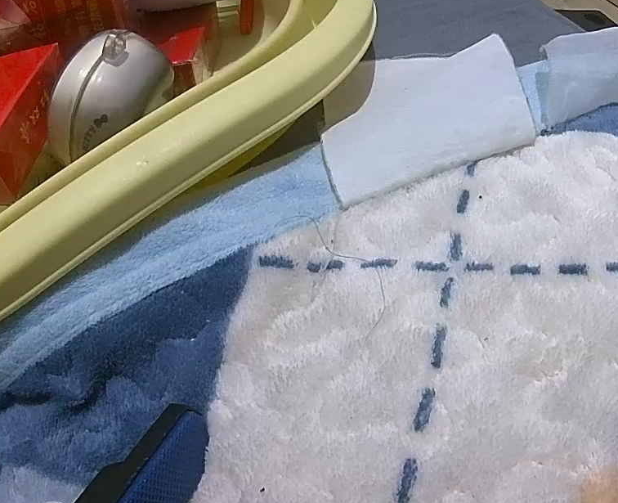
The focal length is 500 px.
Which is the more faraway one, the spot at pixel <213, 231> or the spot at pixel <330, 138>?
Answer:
The spot at pixel <330, 138>
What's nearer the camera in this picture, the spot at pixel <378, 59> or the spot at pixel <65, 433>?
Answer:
The spot at pixel <65, 433>
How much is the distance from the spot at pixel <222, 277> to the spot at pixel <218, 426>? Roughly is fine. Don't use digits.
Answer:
Four centimetres
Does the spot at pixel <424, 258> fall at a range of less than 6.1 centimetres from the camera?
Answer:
No
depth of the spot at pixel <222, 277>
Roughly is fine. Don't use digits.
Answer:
Thirteen centimetres
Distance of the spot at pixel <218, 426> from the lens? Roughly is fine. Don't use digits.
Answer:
Ten centimetres
